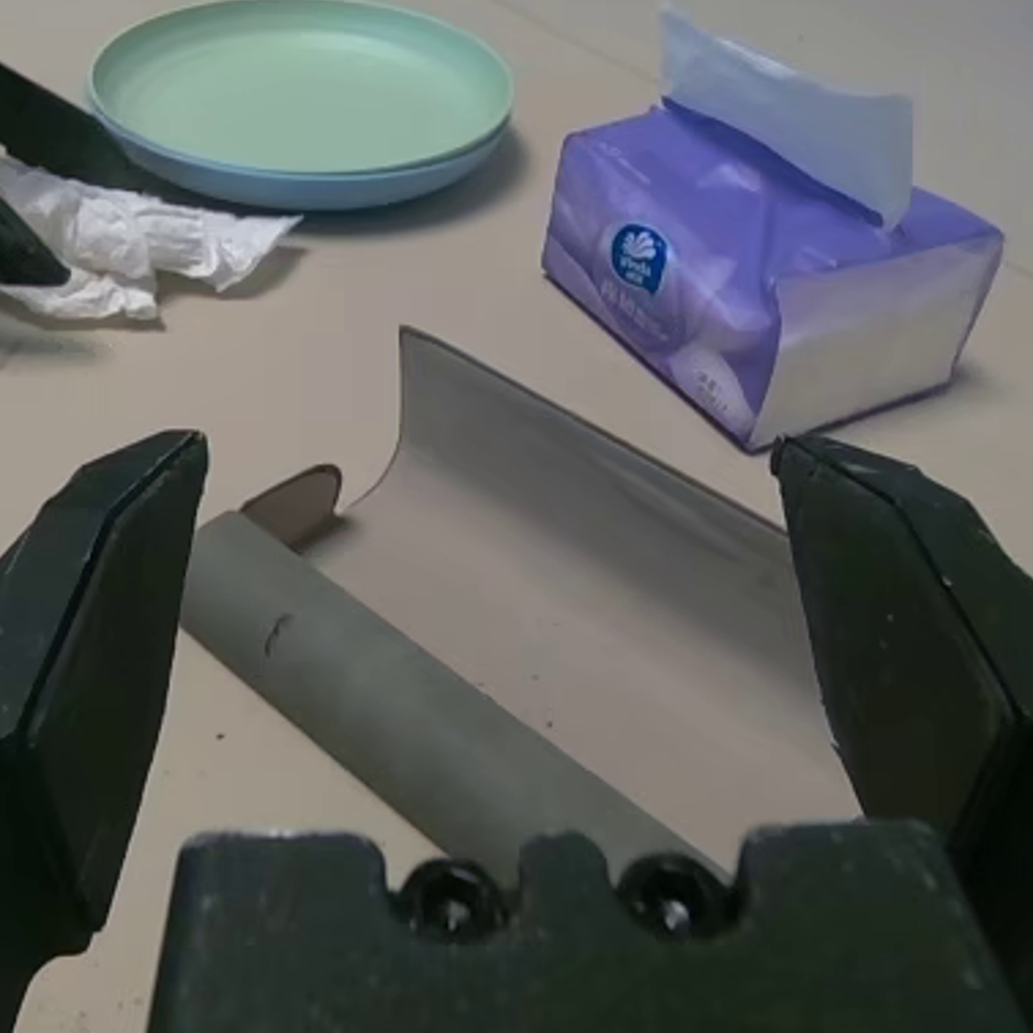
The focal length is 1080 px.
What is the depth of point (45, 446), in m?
0.305
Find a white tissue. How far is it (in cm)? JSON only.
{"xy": [118, 239], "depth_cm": 36.0}
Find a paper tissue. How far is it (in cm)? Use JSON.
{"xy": [744, 228], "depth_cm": 33.7}
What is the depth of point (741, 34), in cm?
70.2
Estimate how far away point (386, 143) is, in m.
0.471
